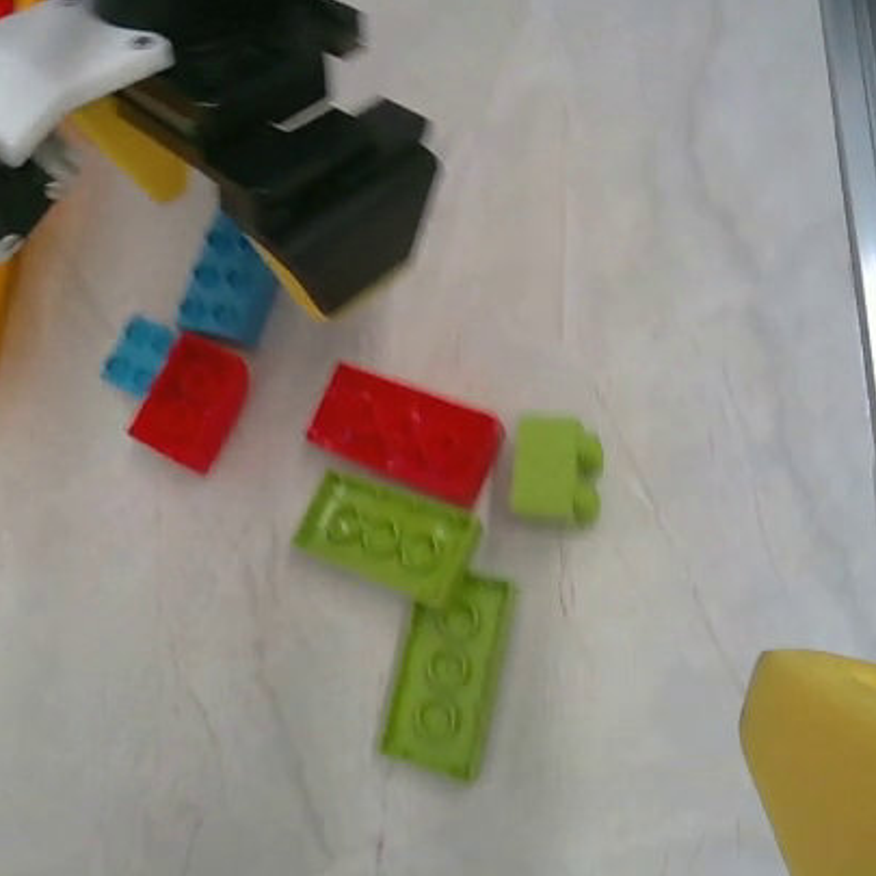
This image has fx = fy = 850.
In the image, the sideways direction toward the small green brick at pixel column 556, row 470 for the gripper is right.
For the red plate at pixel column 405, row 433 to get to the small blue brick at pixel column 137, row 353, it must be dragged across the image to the left.
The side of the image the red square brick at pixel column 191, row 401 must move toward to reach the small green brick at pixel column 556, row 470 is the right.
